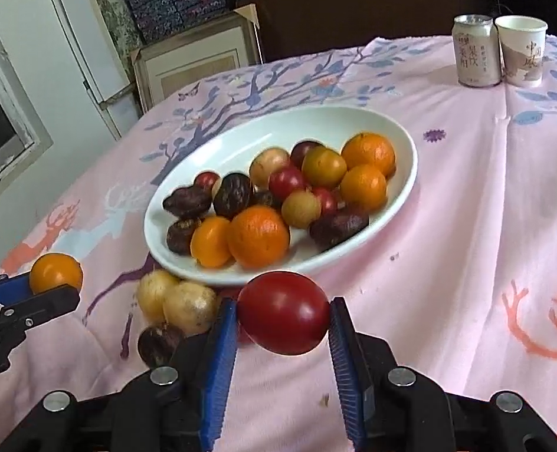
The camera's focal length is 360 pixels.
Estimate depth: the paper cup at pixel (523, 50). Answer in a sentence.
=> It's 338 millimeters away.
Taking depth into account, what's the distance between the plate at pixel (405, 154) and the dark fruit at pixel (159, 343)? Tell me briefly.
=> Around 245 millimeters, point to point.
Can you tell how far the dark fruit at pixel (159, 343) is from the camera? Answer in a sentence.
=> I'd say 222 millimeters.
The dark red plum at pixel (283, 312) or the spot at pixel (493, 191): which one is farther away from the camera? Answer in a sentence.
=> It would be the spot at pixel (493, 191).
